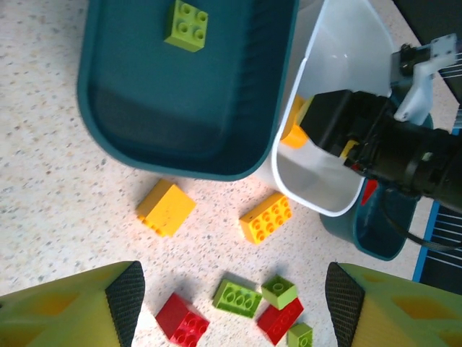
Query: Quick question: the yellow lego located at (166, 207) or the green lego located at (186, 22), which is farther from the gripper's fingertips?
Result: green lego
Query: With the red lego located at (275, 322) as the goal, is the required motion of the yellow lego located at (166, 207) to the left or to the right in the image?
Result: right
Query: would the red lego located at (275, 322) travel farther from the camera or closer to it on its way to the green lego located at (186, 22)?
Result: closer
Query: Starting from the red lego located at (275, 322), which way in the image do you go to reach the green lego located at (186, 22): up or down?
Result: up
